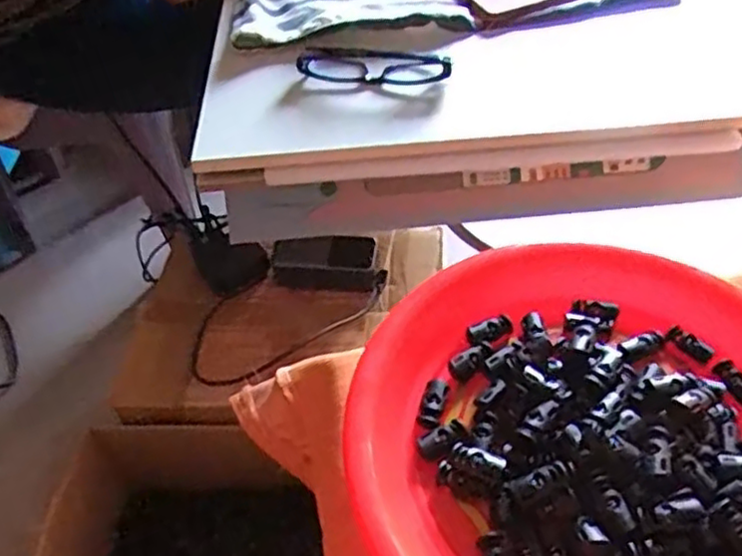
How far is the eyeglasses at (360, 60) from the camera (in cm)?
60.4
